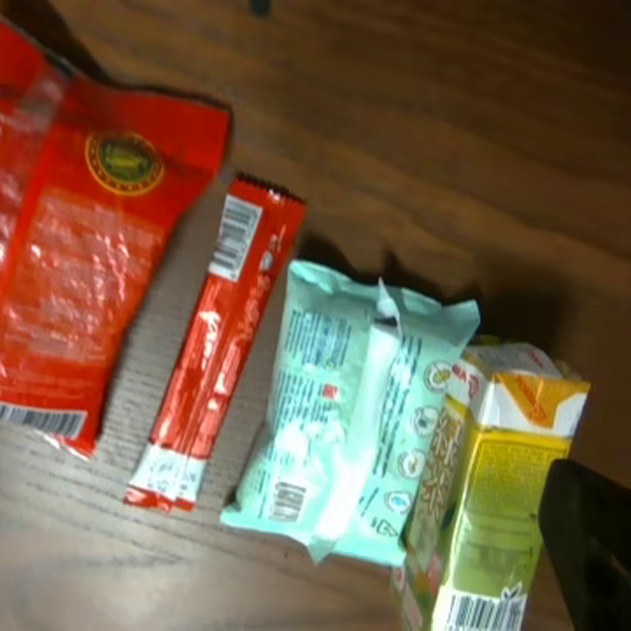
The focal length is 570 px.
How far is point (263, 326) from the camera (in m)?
0.255
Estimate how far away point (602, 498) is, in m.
0.080
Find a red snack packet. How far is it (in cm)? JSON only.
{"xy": [63, 169], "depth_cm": 20.1}
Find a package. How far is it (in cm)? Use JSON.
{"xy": [372, 339], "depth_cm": 22.8}
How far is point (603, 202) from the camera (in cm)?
24.2
